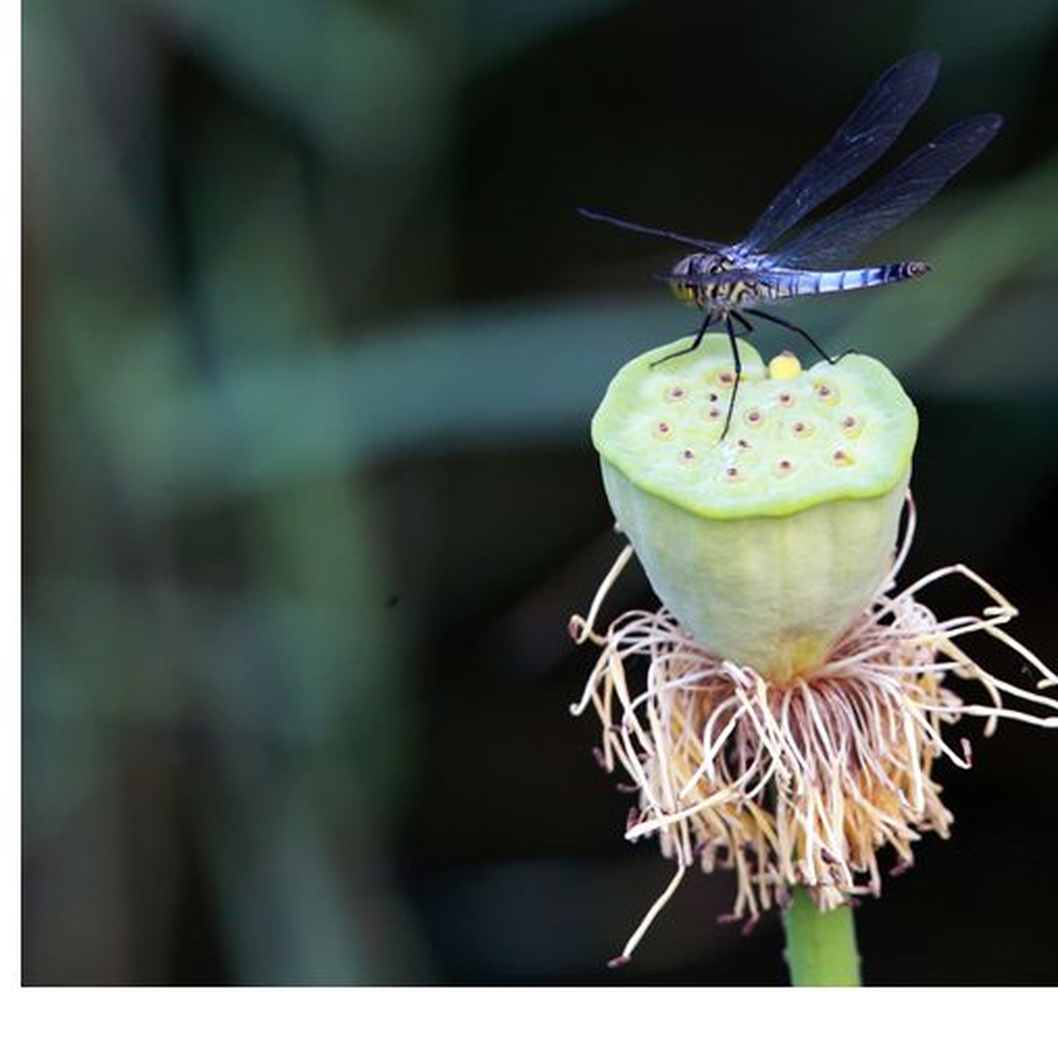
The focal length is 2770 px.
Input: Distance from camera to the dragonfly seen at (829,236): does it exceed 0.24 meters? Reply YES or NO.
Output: YES
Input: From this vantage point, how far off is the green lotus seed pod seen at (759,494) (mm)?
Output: Approx. 290 millimeters
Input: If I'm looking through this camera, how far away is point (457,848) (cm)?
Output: Approx. 49.5 centimeters
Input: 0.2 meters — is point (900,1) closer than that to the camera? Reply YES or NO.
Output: NO
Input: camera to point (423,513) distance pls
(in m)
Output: Approx. 0.493 meters
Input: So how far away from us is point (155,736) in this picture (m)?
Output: Approx. 0.475 meters
